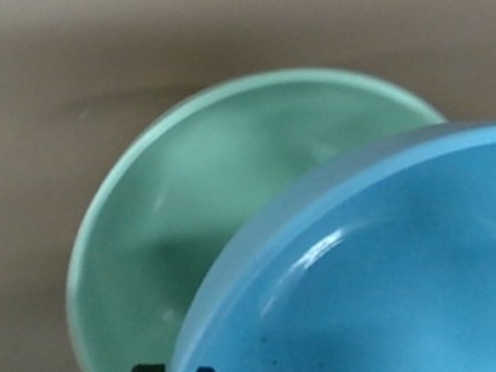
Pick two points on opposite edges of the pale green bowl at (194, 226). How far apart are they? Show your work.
True size ≈ 11.7 cm
Opposite edges: (68, 325), (351, 74)
Size in the image = √((351 - 68)² + (325 - 74)²) = 378 px
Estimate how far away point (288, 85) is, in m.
0.23
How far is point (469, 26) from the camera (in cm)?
26.6
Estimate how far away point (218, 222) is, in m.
0.26
